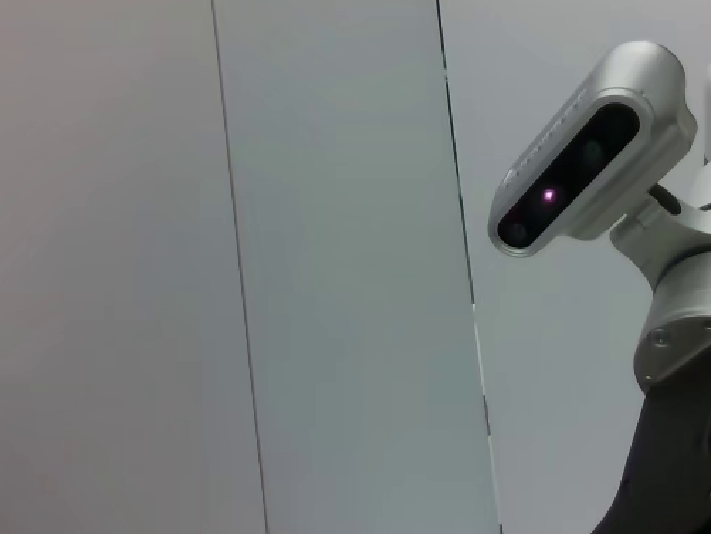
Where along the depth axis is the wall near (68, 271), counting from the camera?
0.549 m.
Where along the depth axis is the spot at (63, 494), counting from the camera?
0.529 m.
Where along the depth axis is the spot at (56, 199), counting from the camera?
0.548 m.
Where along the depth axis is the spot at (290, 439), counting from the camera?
0.714 m.
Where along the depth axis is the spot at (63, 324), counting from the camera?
0.542 m.
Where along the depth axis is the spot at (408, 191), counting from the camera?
0.911 m.
